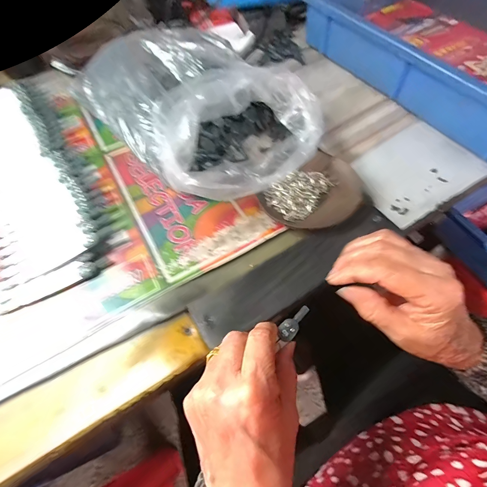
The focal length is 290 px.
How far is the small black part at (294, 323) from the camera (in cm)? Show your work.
Opposite edges: (305, 305), (281, 341)
Real size ≈ 3.6 cm
Apparent size = √((305 - 281)² + (341 - 305)²) = 43 px
Distance from the camera = focal length · real size / apparent size = 290 · 3.6 / 43 = 24.3 cm
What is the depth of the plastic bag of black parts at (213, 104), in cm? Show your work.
Opposite edges: (128, 33), (284, 179)
Real size ≈ 27.2 cm
Apparent size = √((284 - 128)² + (179 - 33)²) = 214 px
Distance from the camera = focal length · real size / apparent size = 290 · 27.2 / 214 = 36.9 cm
